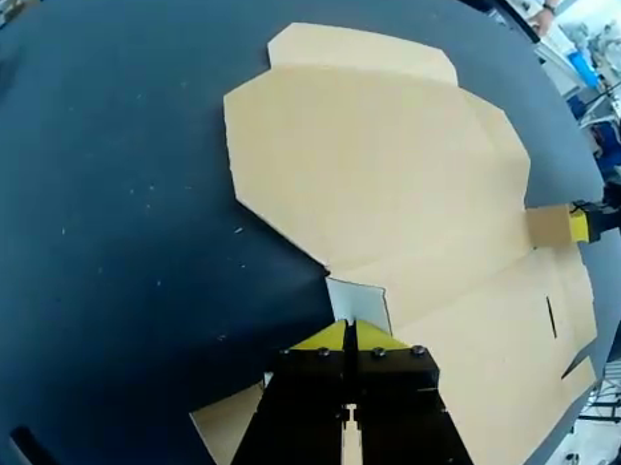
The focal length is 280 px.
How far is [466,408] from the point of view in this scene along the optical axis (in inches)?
5.36

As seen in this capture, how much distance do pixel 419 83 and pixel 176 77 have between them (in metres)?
0.195

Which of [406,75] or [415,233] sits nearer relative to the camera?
[415,233]

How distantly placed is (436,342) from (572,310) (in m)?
0.205

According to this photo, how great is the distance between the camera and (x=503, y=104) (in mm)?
251

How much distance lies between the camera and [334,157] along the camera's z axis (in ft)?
0.516

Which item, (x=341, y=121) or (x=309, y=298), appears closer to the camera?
(x=309, y=298)

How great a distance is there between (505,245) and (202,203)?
0.214m

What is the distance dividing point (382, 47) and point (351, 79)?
55 mm

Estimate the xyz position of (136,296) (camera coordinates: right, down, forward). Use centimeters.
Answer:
(-8.4, 3.1, 11.2)

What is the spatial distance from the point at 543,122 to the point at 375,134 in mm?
335

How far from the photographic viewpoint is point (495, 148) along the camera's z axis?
0.688 feet

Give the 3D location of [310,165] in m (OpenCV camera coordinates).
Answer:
(0.000, -0.037, 0.151)

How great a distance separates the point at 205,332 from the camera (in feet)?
0.385

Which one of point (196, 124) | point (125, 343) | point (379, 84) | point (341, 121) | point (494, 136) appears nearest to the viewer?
point (125, 343)

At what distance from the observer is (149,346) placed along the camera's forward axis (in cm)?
10.8

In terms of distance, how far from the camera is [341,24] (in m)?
0.206

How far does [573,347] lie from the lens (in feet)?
0.588

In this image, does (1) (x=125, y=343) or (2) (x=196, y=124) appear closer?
(1) (x=125, y=343)

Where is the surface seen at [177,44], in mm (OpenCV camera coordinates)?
(-104, -135, 155)

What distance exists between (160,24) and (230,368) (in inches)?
9.80

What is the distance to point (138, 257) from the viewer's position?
11.8 cm

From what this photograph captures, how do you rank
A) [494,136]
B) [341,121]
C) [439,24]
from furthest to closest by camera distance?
[439,24] > [494,136] > [341,121]
